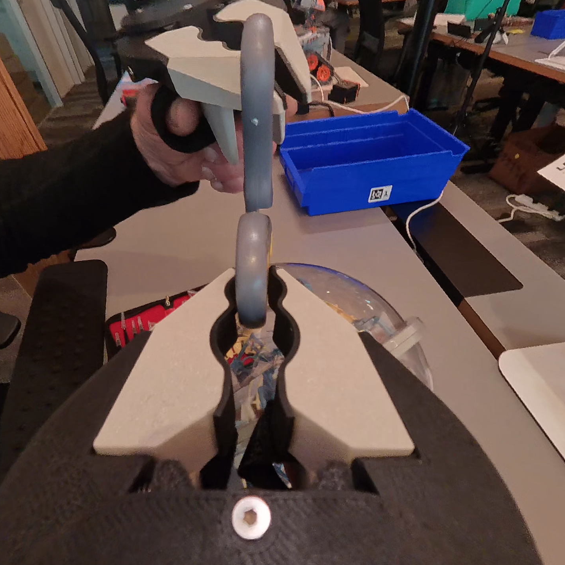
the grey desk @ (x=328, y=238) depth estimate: 0.583 m
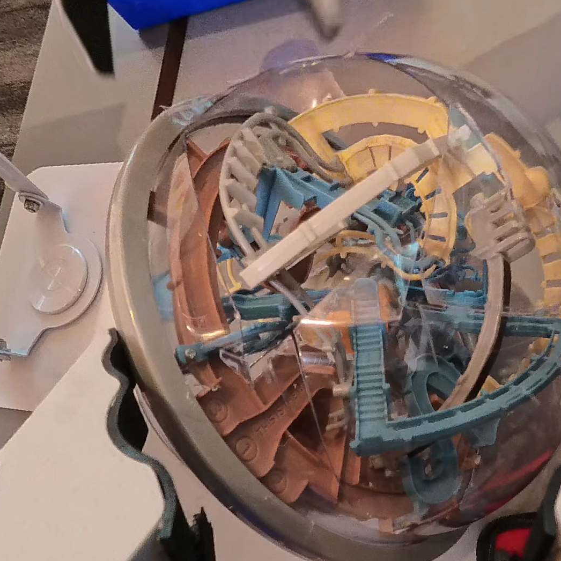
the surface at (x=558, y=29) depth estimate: 0.315 m
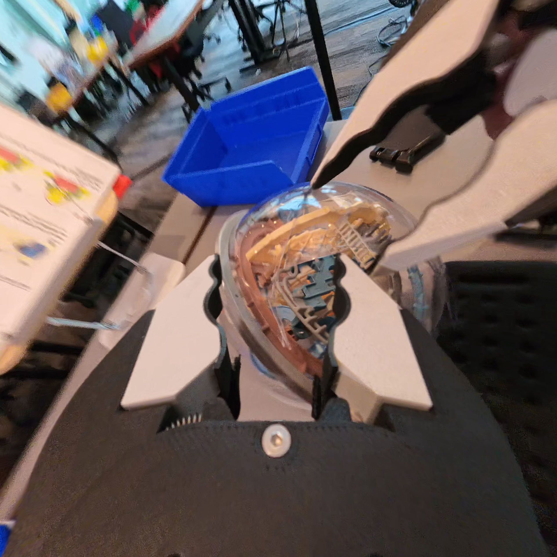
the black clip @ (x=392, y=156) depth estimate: 0.353 m
